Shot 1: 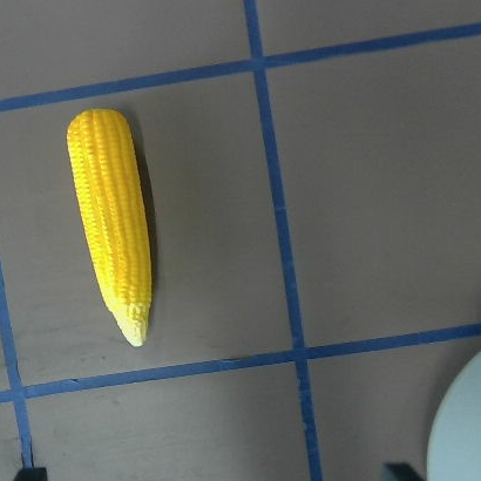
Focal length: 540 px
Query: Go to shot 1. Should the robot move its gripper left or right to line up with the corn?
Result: left
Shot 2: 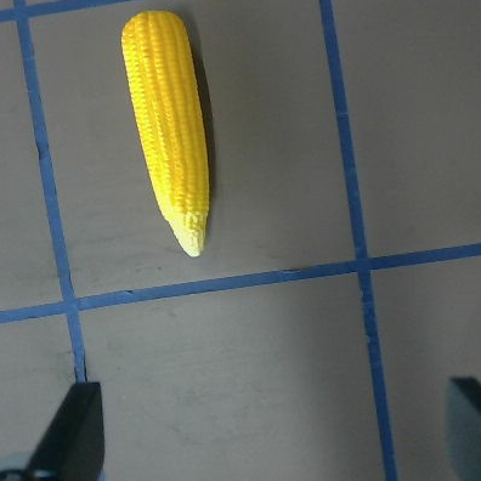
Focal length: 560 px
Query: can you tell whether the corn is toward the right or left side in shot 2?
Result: left
